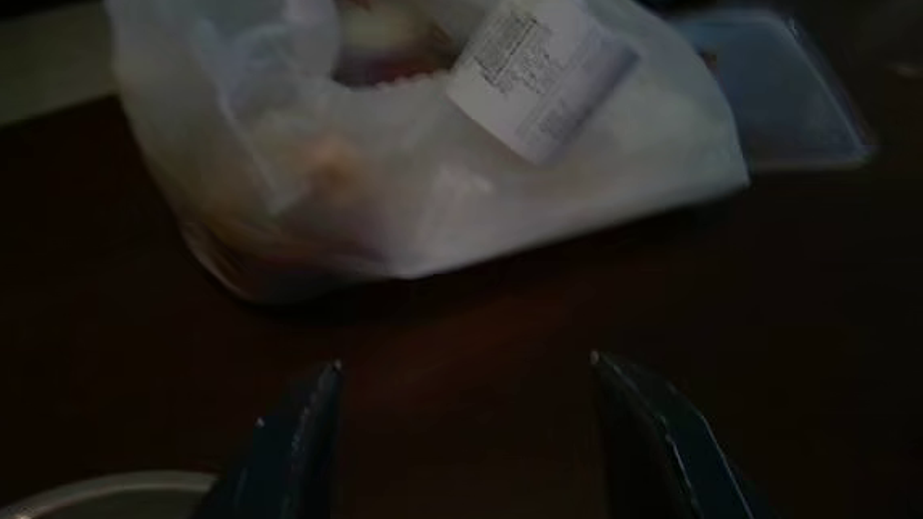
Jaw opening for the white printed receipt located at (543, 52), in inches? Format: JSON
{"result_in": 2.2}
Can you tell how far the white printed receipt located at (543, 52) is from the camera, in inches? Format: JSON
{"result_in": 9.3}
